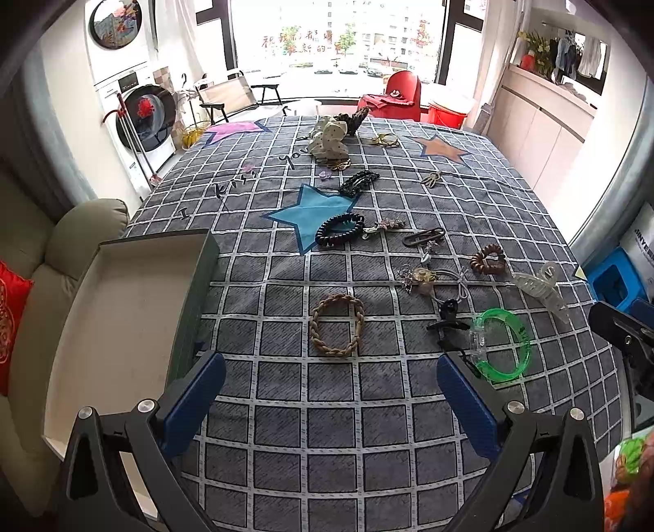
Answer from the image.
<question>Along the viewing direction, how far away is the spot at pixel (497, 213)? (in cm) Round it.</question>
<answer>Around 33cm</answer>
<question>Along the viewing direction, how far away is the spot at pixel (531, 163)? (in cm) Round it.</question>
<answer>Around 118cm</answer>
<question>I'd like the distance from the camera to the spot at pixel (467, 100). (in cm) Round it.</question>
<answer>Around 136cm</answer>
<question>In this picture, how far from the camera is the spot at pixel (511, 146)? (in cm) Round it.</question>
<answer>Around 135cm</answer>
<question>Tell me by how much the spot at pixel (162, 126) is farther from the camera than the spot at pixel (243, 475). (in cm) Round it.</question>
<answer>Around 110cm</answer>
